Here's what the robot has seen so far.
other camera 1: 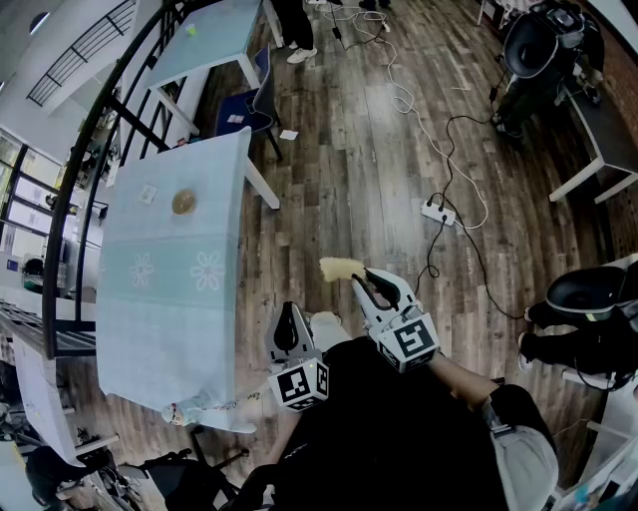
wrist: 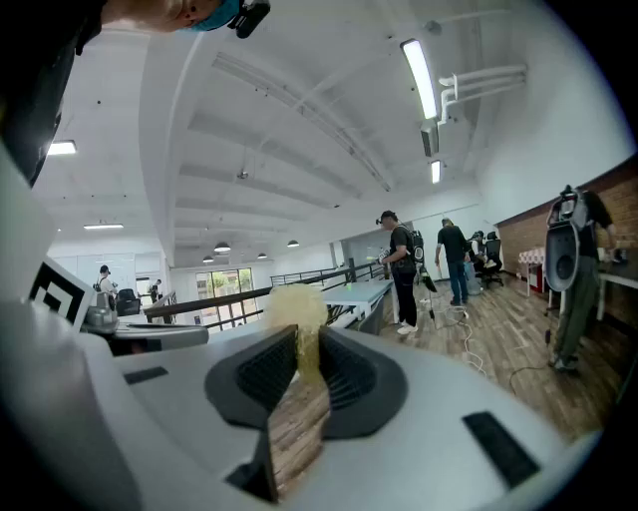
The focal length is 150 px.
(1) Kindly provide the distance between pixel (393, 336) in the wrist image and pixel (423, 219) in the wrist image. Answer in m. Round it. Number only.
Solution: 4.2
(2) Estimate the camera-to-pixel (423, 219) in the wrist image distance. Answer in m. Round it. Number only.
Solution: 4.2
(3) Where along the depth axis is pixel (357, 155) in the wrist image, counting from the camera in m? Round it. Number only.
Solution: 2.8
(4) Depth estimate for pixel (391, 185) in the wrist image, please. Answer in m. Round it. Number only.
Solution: 4.5
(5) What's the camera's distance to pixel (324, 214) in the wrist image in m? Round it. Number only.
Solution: 6.4
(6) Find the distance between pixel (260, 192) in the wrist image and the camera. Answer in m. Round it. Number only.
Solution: 4.2
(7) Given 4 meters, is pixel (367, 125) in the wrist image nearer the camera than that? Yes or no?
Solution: Yes.
